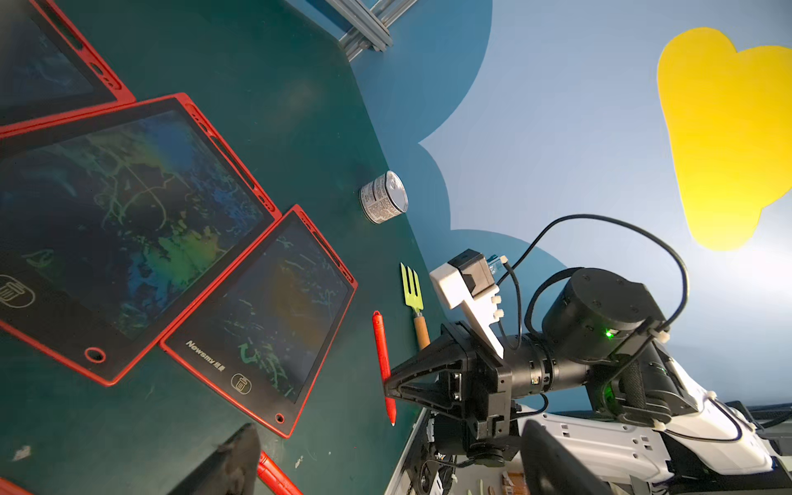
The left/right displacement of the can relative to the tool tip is 1.2 cm to the left.
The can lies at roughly 47.4 cm from the camera.
